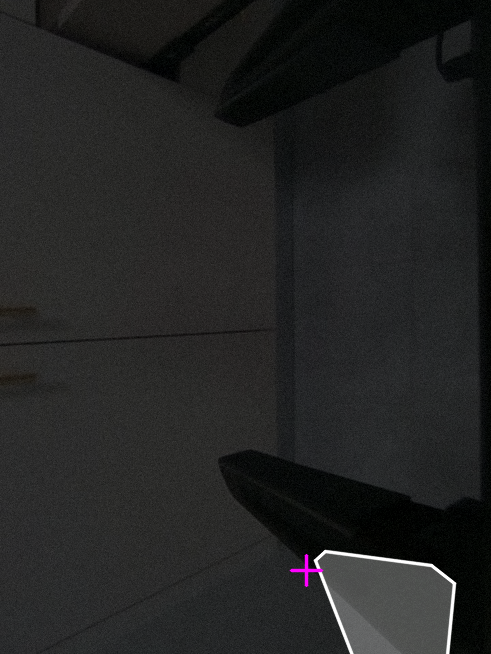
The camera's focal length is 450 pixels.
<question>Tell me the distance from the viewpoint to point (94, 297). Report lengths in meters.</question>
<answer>0.631</answer>
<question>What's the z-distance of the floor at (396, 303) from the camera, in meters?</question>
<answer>0.803</answer>
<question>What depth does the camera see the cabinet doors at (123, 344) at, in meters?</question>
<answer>0.661</answer>
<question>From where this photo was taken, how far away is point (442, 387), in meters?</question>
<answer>0.742</answer>
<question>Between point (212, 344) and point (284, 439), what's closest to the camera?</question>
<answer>point (212, 344)</answer>
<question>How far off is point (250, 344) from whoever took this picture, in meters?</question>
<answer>0.838</answer>
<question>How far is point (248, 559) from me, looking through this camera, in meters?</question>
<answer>0.828</answer>
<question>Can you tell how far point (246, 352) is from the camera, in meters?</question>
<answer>0.832</answer>
